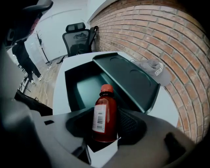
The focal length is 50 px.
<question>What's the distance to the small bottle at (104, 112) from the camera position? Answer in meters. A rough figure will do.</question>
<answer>approx. 0.08 m</answer>
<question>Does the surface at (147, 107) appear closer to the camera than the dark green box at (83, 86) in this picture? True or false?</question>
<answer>true</answer>
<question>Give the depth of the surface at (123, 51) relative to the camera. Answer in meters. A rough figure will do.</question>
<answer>approx. 0.51 m</answer>
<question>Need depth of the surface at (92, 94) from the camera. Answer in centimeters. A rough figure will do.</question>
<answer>approx. 18 cm</answer>
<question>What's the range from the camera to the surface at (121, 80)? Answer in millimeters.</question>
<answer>approx. 133 mm</answer>
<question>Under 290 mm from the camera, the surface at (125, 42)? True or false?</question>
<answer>false</answer>
